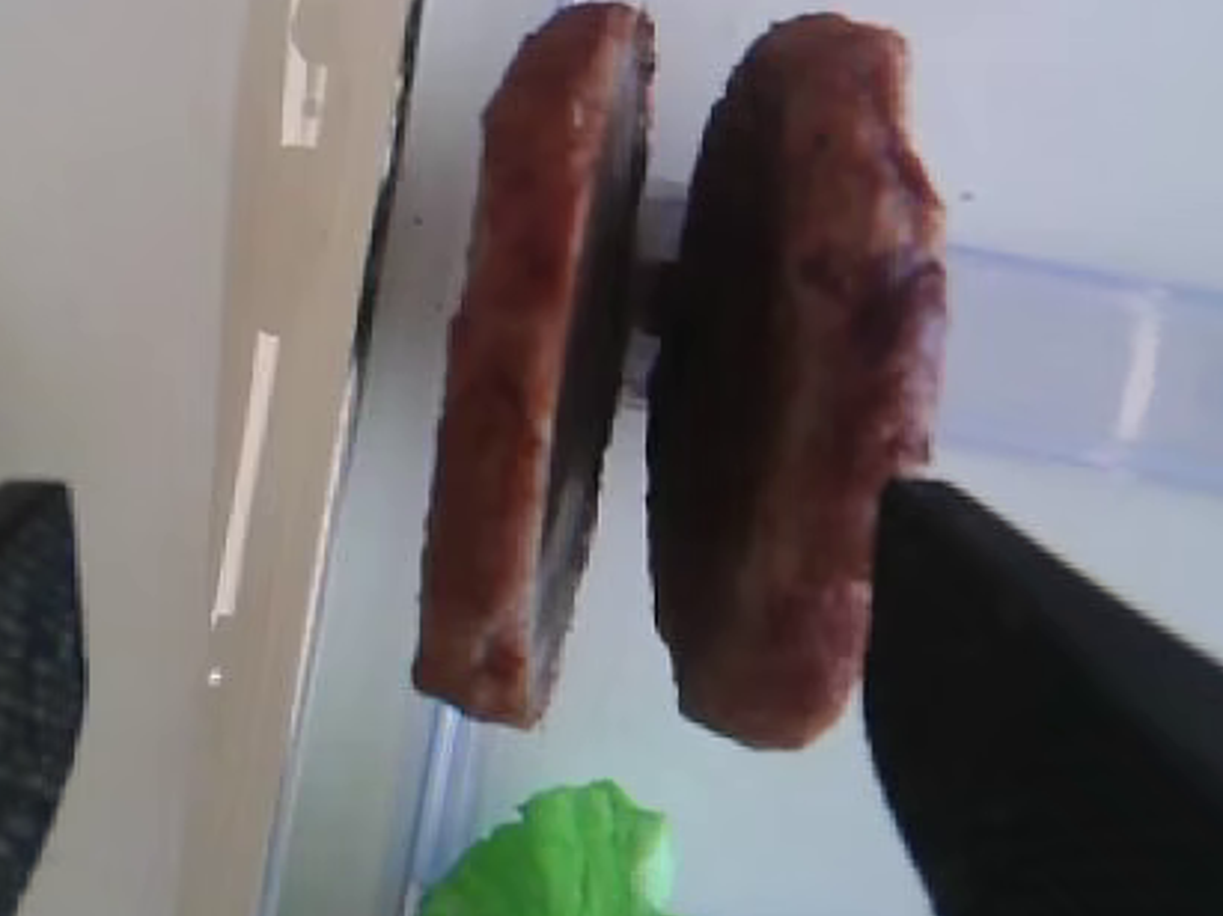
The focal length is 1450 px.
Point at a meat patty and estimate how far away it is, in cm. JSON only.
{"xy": [804, 316], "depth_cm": 14.6}
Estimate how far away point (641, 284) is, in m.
0.23
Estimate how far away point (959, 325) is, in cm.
23.9
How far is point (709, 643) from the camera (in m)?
0.16
